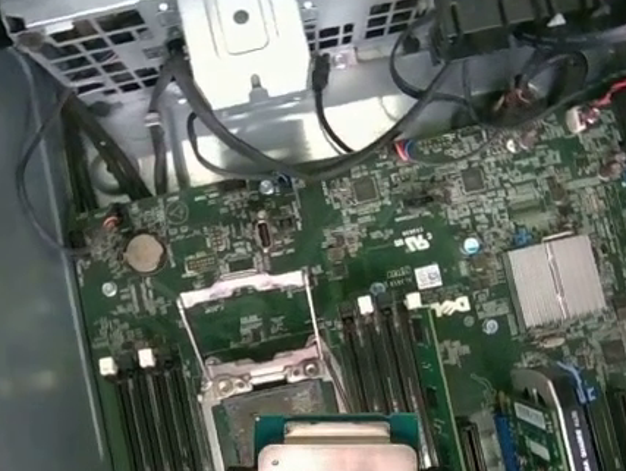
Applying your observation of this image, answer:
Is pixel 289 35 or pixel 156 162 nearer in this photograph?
pixel 289 35

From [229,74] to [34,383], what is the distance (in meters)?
0.156

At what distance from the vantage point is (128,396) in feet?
0.983

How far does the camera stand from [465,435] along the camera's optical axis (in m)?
0.293

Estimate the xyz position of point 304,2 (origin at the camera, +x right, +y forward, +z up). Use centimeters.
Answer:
(-0.4, 27.7, 10.9)

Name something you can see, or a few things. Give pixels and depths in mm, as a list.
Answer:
- green board (472, 222): 315 mm
- cpu cover (271, 282): 310 mm

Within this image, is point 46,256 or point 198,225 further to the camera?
point 198,225

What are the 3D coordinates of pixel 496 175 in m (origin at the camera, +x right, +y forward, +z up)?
(0.099, 0.318, 0.032)

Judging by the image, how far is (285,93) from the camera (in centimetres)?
24.0

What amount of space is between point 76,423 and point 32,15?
0.611 ft

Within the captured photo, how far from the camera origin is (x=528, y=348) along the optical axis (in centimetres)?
30.6

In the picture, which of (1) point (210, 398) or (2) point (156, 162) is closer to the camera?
(1) point (210, 398)

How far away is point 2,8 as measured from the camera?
246 millimetres

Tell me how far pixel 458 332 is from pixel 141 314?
16.9cm

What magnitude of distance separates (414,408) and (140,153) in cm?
21.0

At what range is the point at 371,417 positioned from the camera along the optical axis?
0.164m

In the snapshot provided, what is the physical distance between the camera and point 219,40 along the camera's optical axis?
0.242 m

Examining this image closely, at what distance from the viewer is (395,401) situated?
0.300 m
